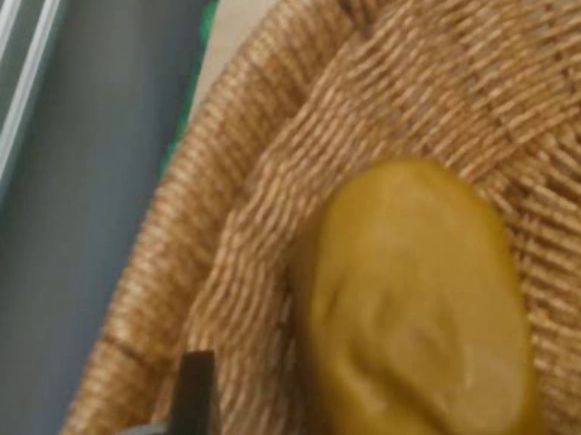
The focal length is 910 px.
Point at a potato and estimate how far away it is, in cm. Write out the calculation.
Position in the image: (419, 377)
Opposite edges: (299, 350), (527, 326)
Span in the image = √((527 − 299)² + (350 − 326)²) = 229 px
Physical span ≈ 5.0 cm
Distance from the camera = focal length × physical span / span in the image = 910 × 5.0 / 229 = 19.9 cm
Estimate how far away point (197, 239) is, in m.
0.213
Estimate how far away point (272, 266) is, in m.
0.237
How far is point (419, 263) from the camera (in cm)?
20.2
